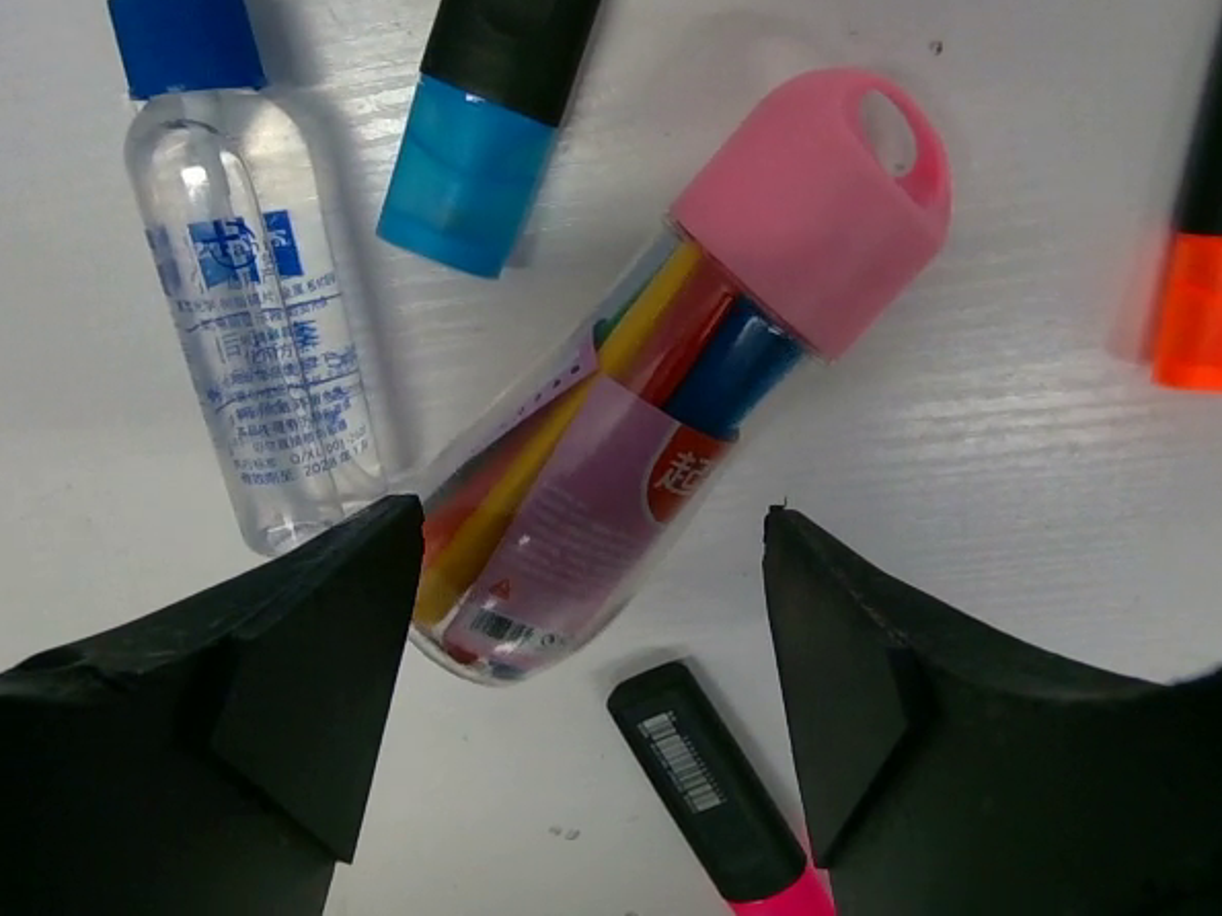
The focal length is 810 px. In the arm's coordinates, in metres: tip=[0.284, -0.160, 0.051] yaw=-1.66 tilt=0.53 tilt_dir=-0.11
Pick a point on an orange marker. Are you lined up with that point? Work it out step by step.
Orange marker: pixel (1216, 346)
Going straight down, the gripper lands at: (587, 520)
Error right in the picture ~ 0.127 m
Error up in the picture ~ 0.027 m
Picture right, in the arm's axes = (cos(yaw), sin(yaw)) = (cos(-1.66), sin(-1.66)) = (-0.089, -0.996)
Picture up, in the arm's axes = (-sin(yaw), cos(yaw)) = (0.996, -0.089)
Move = error right * picture right + error up * picture up = 0.127 * (-0.089, -0.996) + 0.027 * (0.996, -0.089) = (0.016, -0.129) m
Target = tip + move = (0.284, -0.160) + (0.016, -0.129) = (0.300, -0.289) m
Distance to move = sqrt(0.016**2 + (-0.129)**2) = 0.130 m
Lined up (within 0.02 m)? 0.130 >= 0.02, so no
